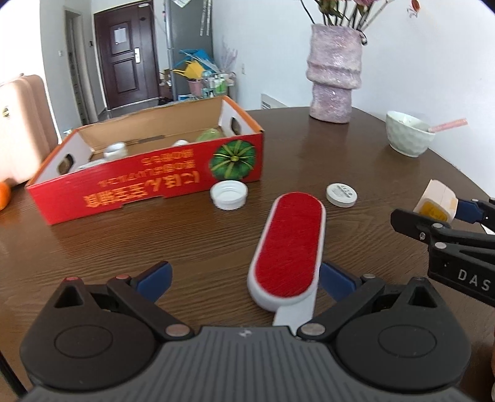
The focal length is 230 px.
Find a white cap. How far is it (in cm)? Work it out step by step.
Location: (229, 194)
Opposite edges: (210, 195), (247, 195)
Size in pixels = 247 - 210 = 37 px
True size ≈ 4.2 cm
Distance from the camera = focal length * true size / size in pixels = 230 * 4.2 / 37 = 26.1 cm
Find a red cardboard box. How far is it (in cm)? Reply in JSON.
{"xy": [148, 182], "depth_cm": 25.8}
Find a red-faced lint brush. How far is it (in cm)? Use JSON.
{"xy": [287, 250], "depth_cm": 18.4}
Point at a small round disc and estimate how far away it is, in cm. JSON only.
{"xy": [341, 194], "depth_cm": 27.0}
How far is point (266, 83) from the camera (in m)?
1.289
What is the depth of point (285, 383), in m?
0.039
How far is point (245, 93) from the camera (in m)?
1.665
